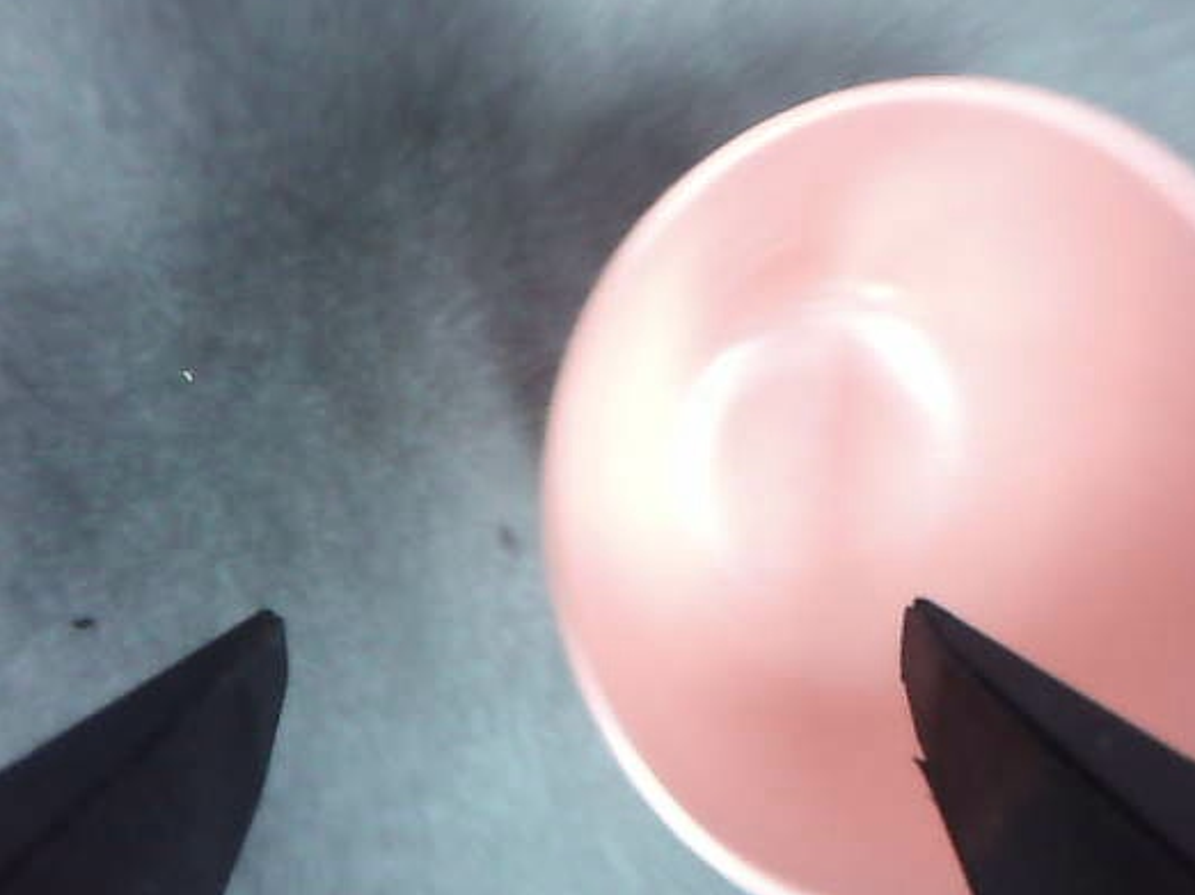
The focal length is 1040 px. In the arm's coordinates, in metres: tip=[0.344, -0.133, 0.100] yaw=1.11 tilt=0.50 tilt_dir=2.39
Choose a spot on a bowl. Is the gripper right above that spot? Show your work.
Bowl: at (944, 344)
Where the gripper would land: (589, 623)
Error right in the image ≈ 0.073 m
Error up in the image ≈ 0.045 m
Image right, in the arm's axes = (cos(yaw), sin(yaw)) = (cos(1.11), sin(1.11)) = (0.445, 0.896)
Image up, in the arm's axes = (-sin(yaw), cos(yaw)) = (-0.896, 0.445)
Move = error right × image right + error up × image up = 0.073 × (0.445, 0.896) + 0.045 × (-0.896, 0.445) = (-0.008, 0.085) m
Target = tip + move = (0.344, -0.133) + (-0.008, 0.085) = (0.336, -0.048) m
Distance to move = √((-0.008)² + 0.085²) = 0.085 m
Lined up (within 0.02 m)? 0.085 ≥ 0.02, so no
